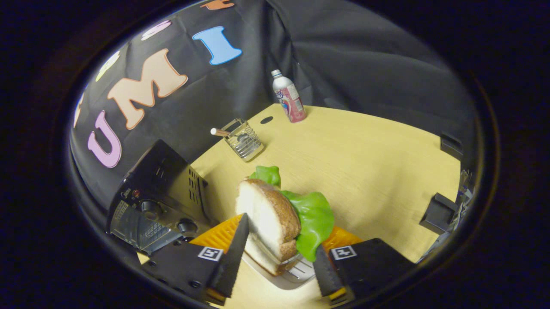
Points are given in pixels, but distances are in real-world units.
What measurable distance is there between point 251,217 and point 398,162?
0.834ft

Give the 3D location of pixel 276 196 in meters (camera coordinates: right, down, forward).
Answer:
(-0.001, 0.030, 0.100)

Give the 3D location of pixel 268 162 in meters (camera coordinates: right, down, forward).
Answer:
(-0.023, 0.006, 0.328)

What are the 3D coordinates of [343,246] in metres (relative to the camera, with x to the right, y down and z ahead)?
(0.045, 0.067, 0.070)

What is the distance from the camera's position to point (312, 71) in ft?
2.164

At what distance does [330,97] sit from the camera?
75.1 centimetres

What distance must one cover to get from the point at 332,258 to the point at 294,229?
0.121ft

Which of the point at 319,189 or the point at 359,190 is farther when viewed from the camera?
the point at 319,189

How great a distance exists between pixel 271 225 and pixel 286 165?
208 mm

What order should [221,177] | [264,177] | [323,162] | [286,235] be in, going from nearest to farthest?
1. [286,235]
2. [264,177]
3. [323,162]
4. [221,177]

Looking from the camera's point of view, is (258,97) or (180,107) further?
(258,97)

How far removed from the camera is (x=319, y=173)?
245 millimetres

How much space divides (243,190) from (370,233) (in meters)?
0.173

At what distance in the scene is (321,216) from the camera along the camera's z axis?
8.9 centimetres

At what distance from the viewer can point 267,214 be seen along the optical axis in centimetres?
9.6

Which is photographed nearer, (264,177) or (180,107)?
(264,177)

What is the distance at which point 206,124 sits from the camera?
58.1cm

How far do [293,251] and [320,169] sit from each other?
0.619 feet

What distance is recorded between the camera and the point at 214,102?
0.554m

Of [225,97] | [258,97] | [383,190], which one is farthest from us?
[258,97]

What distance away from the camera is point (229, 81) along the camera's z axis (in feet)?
1.772

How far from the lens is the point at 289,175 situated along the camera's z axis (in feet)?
0.885

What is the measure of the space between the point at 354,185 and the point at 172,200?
28.7cm
